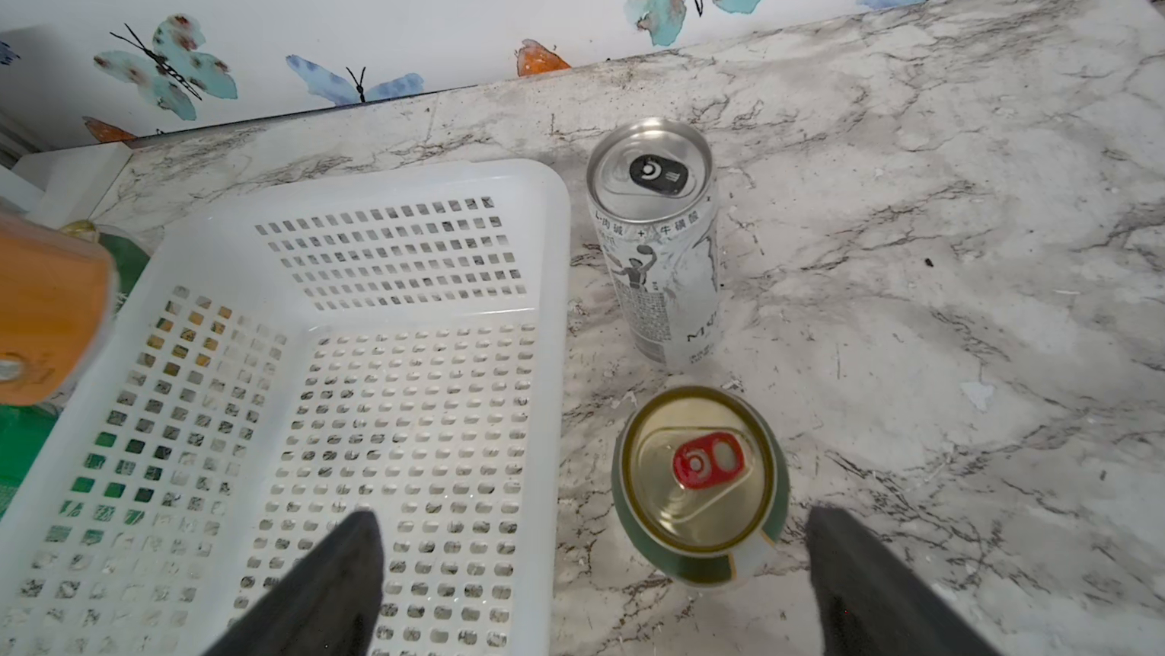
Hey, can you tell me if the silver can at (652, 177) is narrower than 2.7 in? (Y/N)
Y
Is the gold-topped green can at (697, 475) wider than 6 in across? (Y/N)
N
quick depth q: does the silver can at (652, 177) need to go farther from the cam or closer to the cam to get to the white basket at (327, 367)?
farther
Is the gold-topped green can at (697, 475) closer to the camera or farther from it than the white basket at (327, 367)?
closer
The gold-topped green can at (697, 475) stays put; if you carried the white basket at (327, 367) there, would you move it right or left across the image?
right
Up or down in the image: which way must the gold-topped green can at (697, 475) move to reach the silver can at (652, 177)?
up
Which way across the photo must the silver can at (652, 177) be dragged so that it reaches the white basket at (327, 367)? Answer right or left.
left
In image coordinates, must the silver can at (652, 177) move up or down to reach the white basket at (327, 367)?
down
